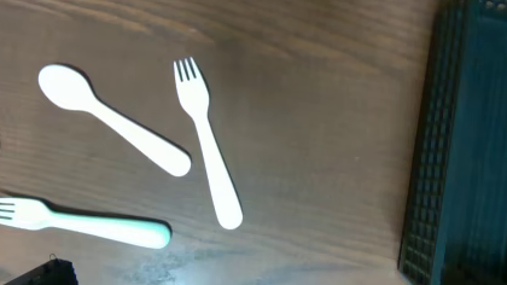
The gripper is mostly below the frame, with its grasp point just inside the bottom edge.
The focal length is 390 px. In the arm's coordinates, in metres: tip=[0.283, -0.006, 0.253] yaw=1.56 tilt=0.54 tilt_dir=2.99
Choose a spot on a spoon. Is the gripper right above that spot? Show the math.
Spoon: at (65, 87)
Going straight down, the gripper lands at: (229, 203)
Gap right in the picture ≈ -0.148 m
Gap up in the picture ≈ 0.102 m
Picture right, in the arm's axes = (cos(yaw), sin(yaw)) = (cos(1.56), sin(1.56)) = (0.011, 1.000)
Picture up, in the arm's axes = (-sin(yaw), cos(yaw)) = (-1.000, 0.011)
Move = gap right * picture right + gap up * picture up = -0.148 * (0.011, 1.000) + 0.102 * (-1.000, 0.011) = (-0.104, -0.147) m
New position = tip + move = (0.283, -0.006) + (-0.104, -0.147) = (0.179, -0.153) m
Length of the move = sqrt((-0.104)^2 + (-0.147)^2) = 0.180 m
Lined up (within 0.02 m)? 0.180 >= 0.02, so no
